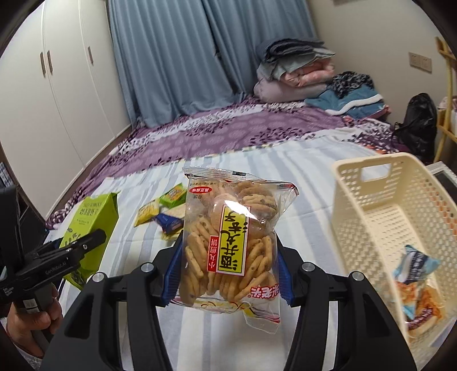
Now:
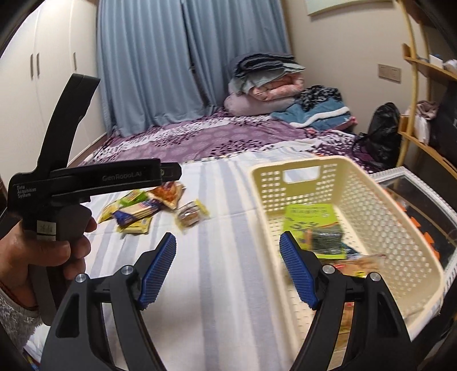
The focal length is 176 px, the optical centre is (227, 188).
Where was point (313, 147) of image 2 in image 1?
[353, 137]
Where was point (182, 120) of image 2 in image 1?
[211, 108]
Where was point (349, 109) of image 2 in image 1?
[382, 97]
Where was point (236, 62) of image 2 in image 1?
[264, 47]
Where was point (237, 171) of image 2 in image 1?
[291, 163]
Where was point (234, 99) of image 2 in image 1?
[265, 85]
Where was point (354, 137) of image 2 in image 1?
[389, 126]
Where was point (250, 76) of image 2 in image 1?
[281, 61]
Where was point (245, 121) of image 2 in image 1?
[279, 108]
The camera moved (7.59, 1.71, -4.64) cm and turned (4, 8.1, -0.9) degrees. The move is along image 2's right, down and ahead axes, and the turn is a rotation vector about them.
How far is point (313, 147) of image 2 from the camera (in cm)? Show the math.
Same point in image 1: (353, 137)
Lens distortion: too large to triangulate
Depth by eye ~ 78.1 cm
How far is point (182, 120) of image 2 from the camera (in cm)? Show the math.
Same point in image 1: (211, 108)
Lens distortion: too large to triangulate
Depth by eye ~ 144.7 cm
